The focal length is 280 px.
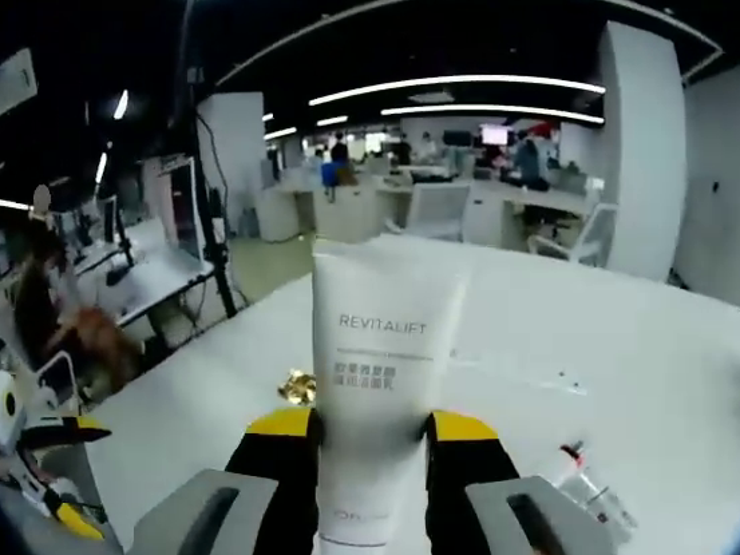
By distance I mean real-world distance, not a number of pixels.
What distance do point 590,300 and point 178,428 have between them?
2.971ft

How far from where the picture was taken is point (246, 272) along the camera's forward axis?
2.889 metres

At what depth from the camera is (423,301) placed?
0.318ft

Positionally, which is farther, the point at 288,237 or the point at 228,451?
the point at 288,237

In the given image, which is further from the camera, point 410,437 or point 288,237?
point 288,237

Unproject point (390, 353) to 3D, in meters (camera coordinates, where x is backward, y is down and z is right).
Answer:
(-0.096, 0.027, 0.007)

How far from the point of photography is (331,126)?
5221mm

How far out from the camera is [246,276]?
9.108 feet

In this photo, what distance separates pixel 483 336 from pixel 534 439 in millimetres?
240

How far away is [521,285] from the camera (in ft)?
2.179

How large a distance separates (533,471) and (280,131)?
6.123 metres

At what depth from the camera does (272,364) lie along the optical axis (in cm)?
46.9

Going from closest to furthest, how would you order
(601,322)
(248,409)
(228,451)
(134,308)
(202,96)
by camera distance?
(228,451) < (248,409) < (134,308) < (601,322) < (202,96)

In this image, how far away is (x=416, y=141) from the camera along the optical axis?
214.20 inches

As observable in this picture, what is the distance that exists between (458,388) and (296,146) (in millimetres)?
5853

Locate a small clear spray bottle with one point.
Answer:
(586, 483)

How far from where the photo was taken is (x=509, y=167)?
3747mm

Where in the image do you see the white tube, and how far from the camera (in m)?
[380, 388], 0.096 m

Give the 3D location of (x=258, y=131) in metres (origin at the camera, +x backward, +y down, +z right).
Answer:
(-4.122, -2.504, -1.911)
